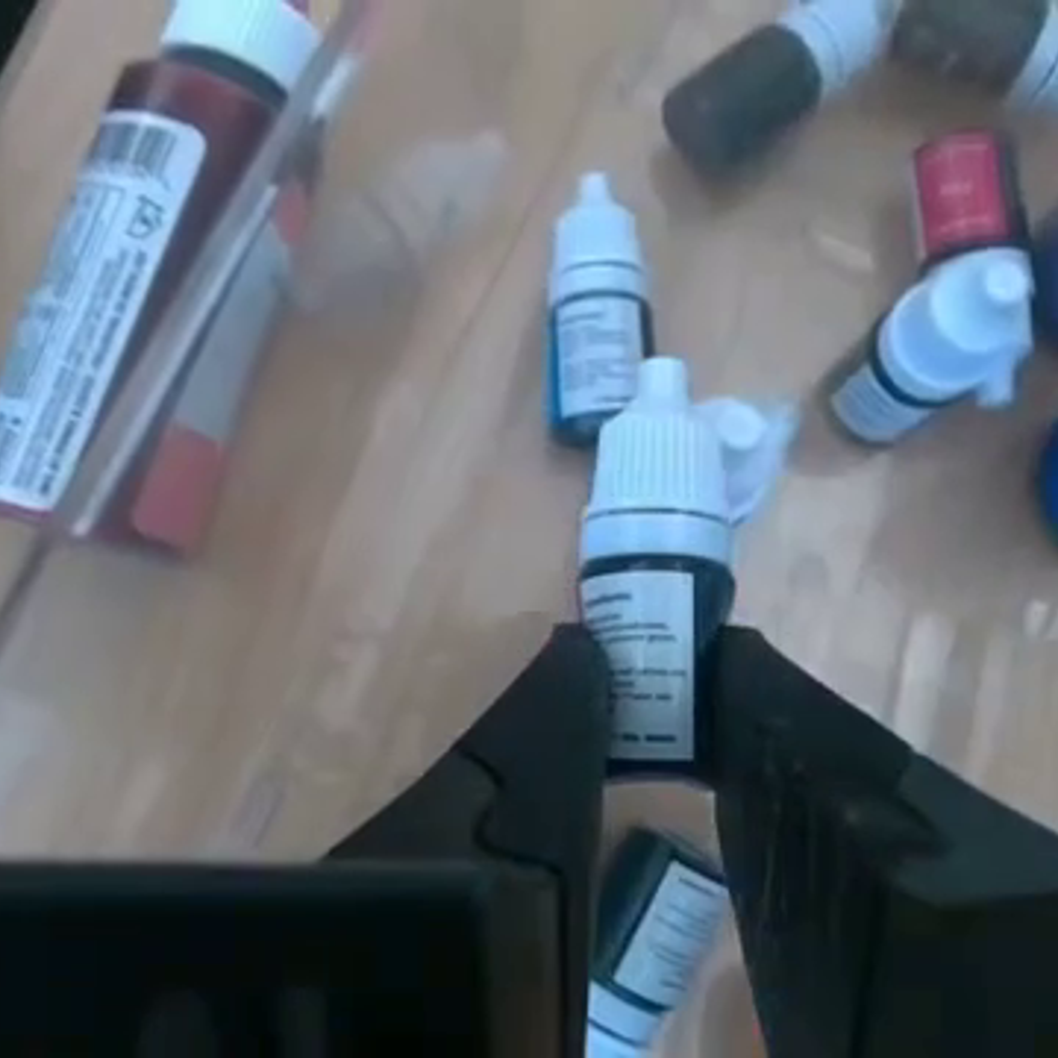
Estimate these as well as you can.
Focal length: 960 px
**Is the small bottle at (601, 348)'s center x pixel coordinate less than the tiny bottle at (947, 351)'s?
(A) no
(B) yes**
B

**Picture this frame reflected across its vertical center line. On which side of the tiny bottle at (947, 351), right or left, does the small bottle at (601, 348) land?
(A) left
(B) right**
B

